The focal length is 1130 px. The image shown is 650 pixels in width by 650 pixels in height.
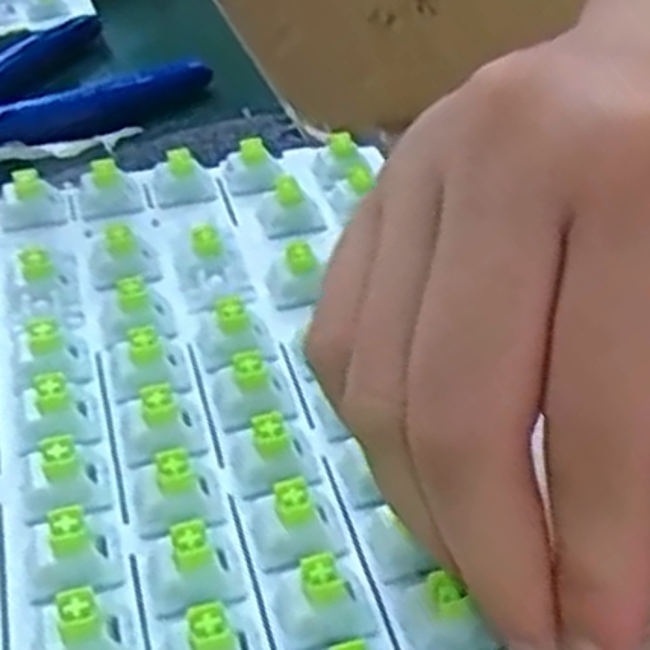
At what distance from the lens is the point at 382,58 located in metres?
1.21

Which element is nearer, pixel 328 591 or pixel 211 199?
pixel 328 591

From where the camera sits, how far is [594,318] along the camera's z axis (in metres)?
0.14

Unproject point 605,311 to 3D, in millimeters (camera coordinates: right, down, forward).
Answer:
(37, -2, 144)

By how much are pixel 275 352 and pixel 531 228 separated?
0.351 ft

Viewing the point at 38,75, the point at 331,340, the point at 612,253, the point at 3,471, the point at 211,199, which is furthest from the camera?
the point at 38,75

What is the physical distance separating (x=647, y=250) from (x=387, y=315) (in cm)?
4.0

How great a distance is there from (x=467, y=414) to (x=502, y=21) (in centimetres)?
119.1

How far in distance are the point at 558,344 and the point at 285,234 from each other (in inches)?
5.66

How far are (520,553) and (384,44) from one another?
1.10 m

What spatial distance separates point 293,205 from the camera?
0.923ft

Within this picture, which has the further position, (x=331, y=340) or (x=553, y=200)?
(x=331, y=340)

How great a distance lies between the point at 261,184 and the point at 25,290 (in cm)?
7.0

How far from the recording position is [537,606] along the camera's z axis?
164 mm

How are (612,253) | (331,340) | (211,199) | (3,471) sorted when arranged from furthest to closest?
(211,199) → (3,471) → (331,340) → (612,253)

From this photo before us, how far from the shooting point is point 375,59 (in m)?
1.20

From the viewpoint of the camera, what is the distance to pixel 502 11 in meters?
1.27

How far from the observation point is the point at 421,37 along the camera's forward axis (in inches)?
48.35

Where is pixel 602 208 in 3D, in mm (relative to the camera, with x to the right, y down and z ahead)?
(36, -15, 143)

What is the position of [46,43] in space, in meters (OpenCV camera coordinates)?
(-0.101, -0.104, 0.430)

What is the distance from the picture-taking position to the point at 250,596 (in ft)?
0.63

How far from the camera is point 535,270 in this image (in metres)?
0.15
